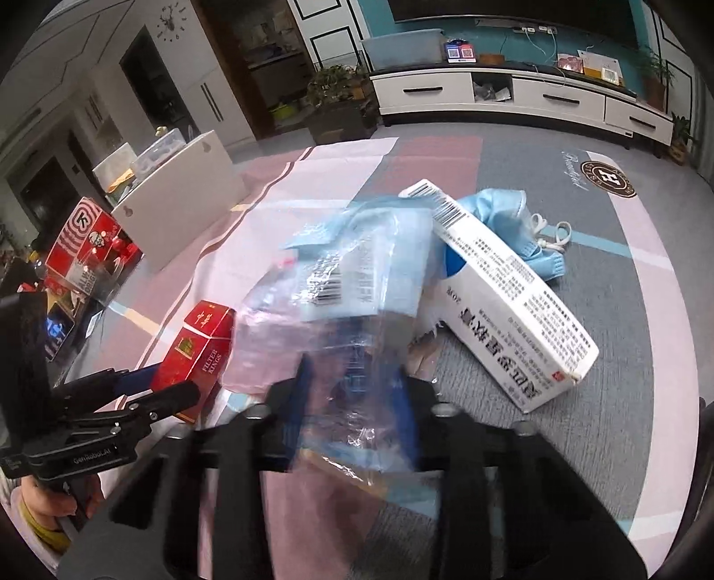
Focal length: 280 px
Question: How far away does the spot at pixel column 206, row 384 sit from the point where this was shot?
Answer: 0.17 metres

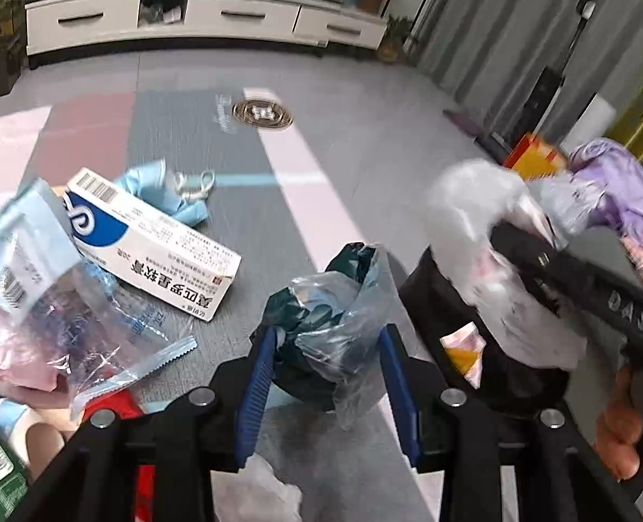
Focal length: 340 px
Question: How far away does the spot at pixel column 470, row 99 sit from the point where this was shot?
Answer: 2.00 metres

